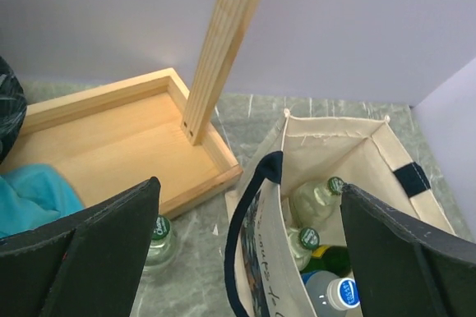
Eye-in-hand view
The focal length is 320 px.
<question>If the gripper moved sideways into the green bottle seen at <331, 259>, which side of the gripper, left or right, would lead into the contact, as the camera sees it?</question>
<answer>right</answer>
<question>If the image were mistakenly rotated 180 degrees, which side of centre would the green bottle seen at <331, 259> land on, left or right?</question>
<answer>left</answer>
